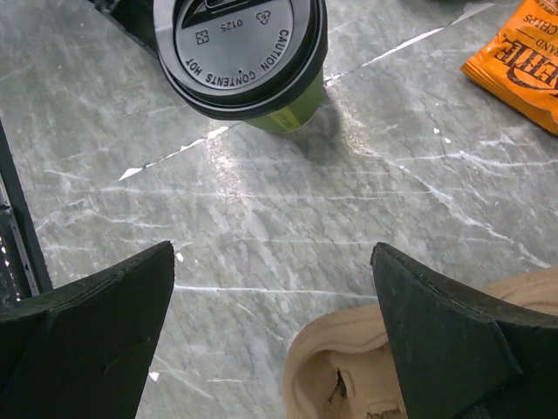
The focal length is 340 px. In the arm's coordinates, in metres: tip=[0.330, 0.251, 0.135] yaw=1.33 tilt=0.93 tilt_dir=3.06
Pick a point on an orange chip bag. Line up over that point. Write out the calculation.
Orange chip bag: at (516, 65)
Where the gripper would land: (311, 236)
Error right in the image ≈ 0.138 m
Error up in the image ≈ 0.115 m
Image right, in the arm's axes = (cos(yaw), sin(yaw)) = (cos(1.33), sin(1.33)) = (0.238, 0.971)
Image up, in the arm's axes = (-sin(yaw), cos(yaw)) = (-0.971, 0.238)
Move = error right × image right + error up × image up = 0.138 × (0.238, 0.971) + 0.115 × (-0.971, 0.238) = (-0.079, 0.161) m
New position = tip + move = (0.330, 0.251) + (-0.079, 0.161) = (0.251, 0.412) m
Length of the move = √((-0.079)² + 0.161²) = 0.179 m
Lined up to begin with (within 0.02 m)? 0.179 ≥ 0.02, so no
